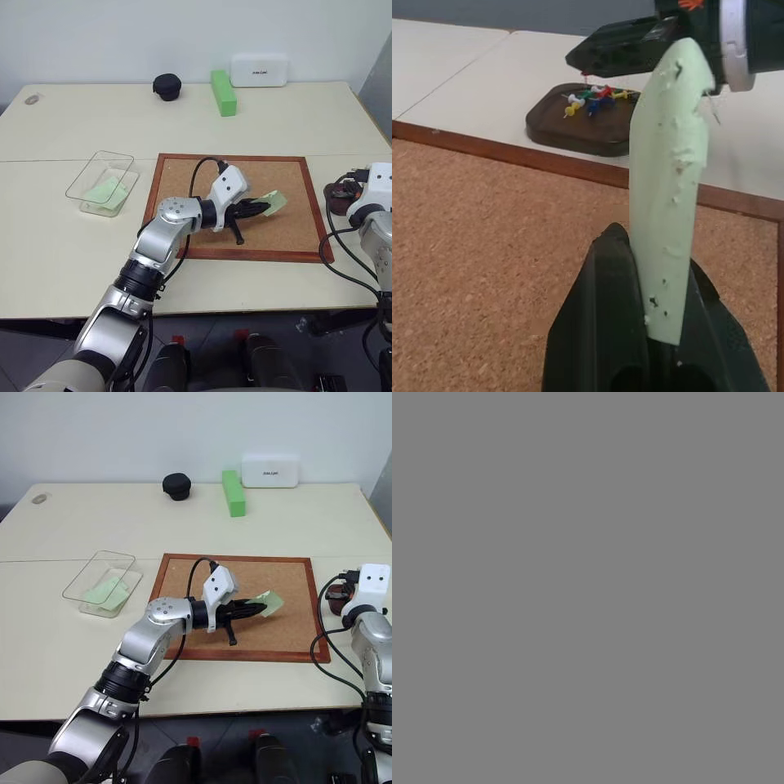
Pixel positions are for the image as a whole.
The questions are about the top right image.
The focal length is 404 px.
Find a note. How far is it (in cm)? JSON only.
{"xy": [673, 193], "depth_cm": 6.5}
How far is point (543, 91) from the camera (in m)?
0.374
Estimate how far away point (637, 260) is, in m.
0.070
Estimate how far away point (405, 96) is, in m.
0.362
